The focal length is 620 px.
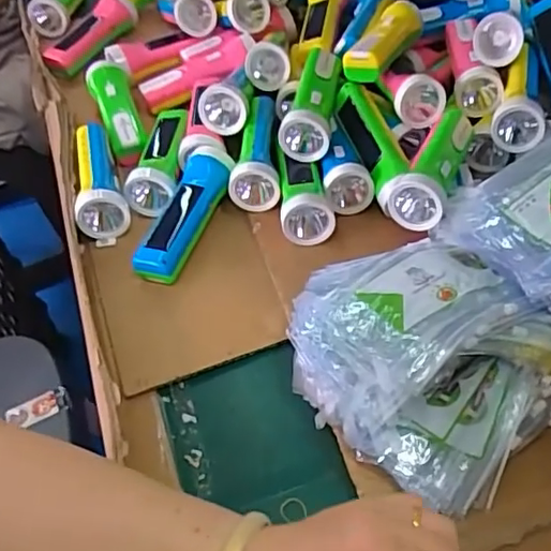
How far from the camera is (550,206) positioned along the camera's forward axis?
0.504 meters

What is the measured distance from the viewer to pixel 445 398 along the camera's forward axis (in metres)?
0.460

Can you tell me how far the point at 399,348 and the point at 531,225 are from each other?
0.160 m

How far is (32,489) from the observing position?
37.2 centimetres

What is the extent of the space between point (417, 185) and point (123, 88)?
1.537ft

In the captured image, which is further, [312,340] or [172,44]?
[172,44]

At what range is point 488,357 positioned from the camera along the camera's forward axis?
0.467m

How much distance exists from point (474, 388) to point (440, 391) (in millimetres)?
29

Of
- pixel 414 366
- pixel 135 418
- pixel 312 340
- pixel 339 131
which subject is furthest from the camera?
pixel 339 131

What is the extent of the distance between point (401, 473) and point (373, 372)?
0.078 metres

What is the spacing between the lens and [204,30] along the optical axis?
90.8 centimetres

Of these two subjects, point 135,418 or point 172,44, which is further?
point 172,44

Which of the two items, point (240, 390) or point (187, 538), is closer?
point (187, 538)

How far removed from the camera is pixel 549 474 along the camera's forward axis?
438mm

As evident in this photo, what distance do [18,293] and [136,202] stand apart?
2.392ft

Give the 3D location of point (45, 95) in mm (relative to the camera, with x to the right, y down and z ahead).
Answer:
(-289, -226, 875)

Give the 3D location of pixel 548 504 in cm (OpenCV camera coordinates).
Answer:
(20.4, 17.2, 42.6)

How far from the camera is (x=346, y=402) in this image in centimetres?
46.4

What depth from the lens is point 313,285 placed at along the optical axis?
1.844 feet

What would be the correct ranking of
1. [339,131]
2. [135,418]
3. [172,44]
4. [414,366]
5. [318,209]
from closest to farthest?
1. [414,366]
2. [135,418]
3. [318,209]
4. [339,131]
5. [172,44]

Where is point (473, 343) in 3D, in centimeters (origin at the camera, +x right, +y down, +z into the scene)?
(14.9, 5.2, 44.5)

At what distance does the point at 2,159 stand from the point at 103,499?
1.135 m

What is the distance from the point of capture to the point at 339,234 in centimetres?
68.1
